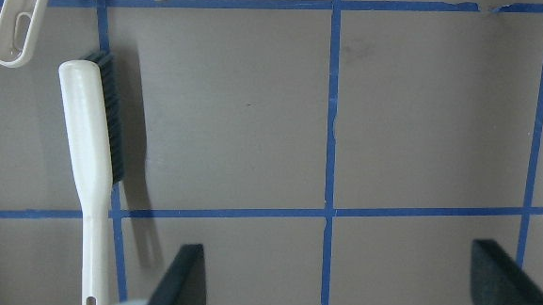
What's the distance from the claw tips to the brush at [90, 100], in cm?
about 33.9 centimeters
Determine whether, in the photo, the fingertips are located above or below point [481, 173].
below
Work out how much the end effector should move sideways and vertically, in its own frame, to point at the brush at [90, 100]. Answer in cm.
left 21.6 centimeters and up 2.8 centimeters
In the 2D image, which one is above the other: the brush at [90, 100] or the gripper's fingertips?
the brush at [90, 100]
